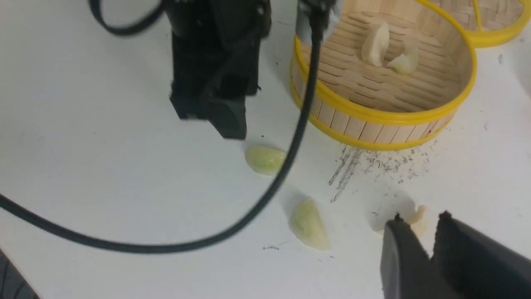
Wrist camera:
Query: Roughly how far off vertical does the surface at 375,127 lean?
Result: roughly 1 deg
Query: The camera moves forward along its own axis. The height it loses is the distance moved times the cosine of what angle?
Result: roughly 32 deg
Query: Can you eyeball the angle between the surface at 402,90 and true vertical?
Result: roughly 88 deg
